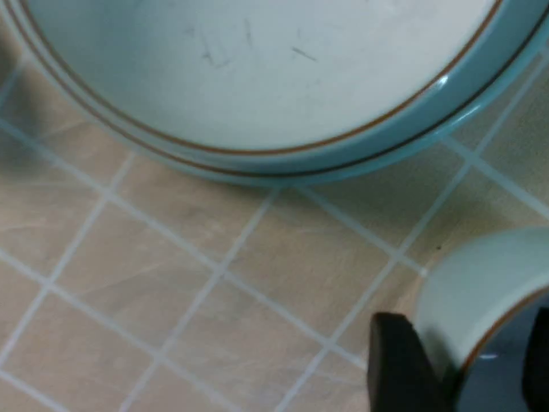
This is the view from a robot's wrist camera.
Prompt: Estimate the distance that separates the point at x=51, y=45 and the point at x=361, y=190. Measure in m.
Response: 0.109

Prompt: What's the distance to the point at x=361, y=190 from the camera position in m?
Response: 0.179

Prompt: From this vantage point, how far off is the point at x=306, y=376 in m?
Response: 0.190

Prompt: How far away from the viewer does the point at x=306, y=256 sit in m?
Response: 0.183

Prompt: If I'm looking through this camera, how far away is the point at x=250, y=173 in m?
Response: 0.166

